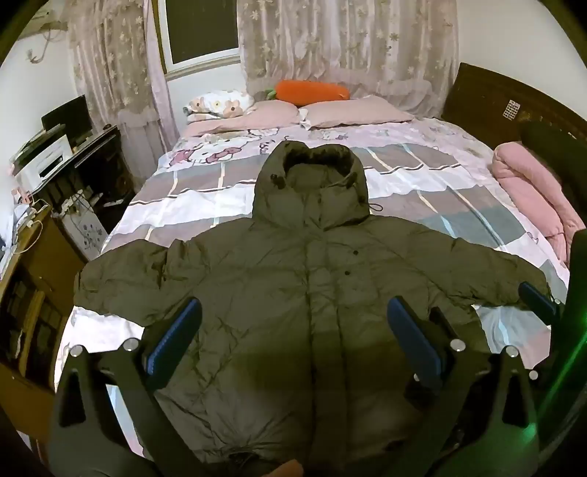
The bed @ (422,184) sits 722 mm from the camera.
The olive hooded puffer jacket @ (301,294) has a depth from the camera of 417 mm.
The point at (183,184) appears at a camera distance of 792 mm.
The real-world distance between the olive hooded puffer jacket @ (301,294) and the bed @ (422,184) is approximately 627 mm.
